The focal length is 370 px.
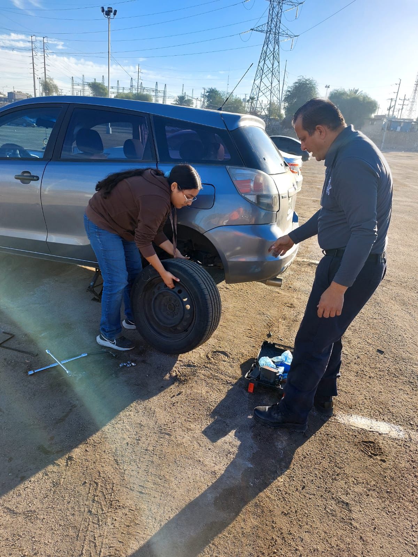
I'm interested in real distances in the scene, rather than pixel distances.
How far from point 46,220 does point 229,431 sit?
8.77ft

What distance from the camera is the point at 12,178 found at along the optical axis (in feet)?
12.3

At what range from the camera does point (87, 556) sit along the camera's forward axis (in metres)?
1.67

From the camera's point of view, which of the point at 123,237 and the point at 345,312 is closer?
the point at 345,312

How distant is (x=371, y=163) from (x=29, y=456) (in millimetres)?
2482

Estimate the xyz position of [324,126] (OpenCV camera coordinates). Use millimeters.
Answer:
(650, -852, 2092)

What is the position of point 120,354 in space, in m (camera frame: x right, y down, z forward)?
(-0.76, 0.65, 3.19)

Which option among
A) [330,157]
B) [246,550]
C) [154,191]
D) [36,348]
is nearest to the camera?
[246,550]

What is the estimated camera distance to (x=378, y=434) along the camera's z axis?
2527mm

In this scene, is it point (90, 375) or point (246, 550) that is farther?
point (90, 375)

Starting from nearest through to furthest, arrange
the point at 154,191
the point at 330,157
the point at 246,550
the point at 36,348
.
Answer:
the point at 246,550 → the point at 330,157 → the point at 154,191 → the point at 36,348

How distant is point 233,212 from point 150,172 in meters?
0.77

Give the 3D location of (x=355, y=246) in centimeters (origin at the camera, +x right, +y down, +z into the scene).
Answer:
(76, -16, 193)

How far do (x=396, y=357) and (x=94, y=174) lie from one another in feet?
10.6

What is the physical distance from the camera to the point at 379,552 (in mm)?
1810

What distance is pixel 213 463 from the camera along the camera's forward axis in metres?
2.21

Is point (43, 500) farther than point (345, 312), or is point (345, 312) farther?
point (345, 312)

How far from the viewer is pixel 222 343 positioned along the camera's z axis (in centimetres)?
344

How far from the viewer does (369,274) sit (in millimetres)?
2195

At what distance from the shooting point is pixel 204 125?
3258mm

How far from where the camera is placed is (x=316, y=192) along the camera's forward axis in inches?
470

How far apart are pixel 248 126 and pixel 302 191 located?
8950 millimetres

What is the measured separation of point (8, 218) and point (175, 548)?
137 inches
